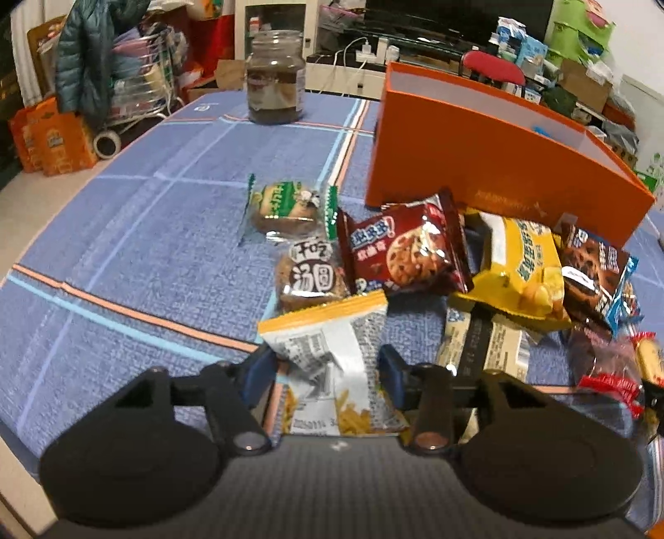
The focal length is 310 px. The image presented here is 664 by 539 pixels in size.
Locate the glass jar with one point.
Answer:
(276, 79)

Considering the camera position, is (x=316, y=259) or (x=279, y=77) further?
(x=279, y=77)

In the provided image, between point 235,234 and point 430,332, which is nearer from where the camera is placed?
point 430,332

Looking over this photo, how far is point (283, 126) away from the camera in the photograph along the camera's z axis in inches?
14.77

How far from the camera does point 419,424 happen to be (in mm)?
67

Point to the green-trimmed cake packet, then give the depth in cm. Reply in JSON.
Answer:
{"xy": [286, 205], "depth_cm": 22.5}

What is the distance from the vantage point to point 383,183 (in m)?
0.241

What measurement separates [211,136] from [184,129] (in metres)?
0.065

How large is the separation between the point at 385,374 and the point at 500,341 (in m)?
0.082

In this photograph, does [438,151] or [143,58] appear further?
[143,58]

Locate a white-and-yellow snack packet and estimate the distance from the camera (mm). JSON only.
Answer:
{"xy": [332, 353], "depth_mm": 137}

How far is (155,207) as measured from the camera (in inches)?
9.66

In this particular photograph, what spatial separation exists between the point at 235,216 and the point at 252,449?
0.713 ft

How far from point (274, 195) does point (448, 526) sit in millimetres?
231

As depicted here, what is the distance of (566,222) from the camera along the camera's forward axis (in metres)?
0.229

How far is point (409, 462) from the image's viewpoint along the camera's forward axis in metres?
0.054

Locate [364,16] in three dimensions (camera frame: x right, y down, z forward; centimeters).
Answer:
(11.8, -143.5, 126.6)

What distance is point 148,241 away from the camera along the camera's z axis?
0.709 ft

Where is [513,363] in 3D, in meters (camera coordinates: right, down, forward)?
(0.096, 0.050, 0.151)

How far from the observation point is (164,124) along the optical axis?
380 millimetres
